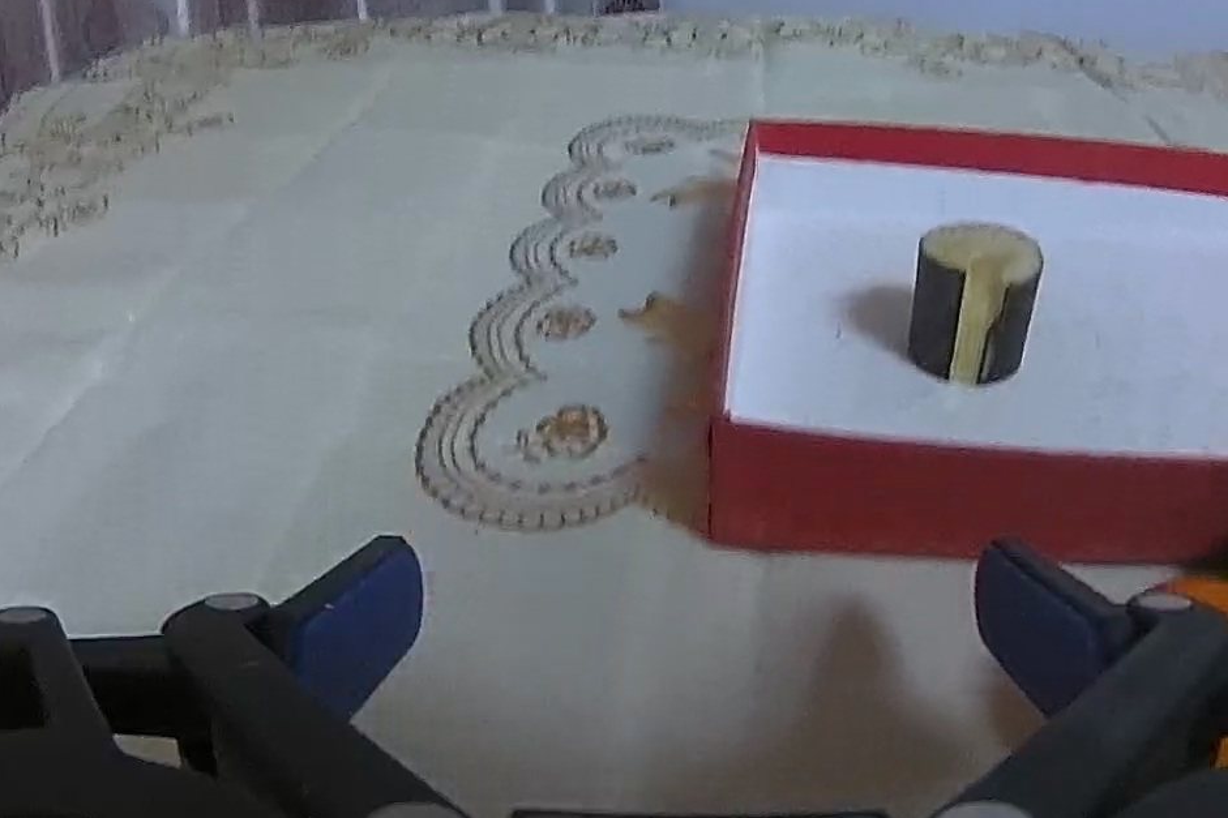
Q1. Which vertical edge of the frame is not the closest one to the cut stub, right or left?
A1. left

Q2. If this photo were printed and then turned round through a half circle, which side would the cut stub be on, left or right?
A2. left

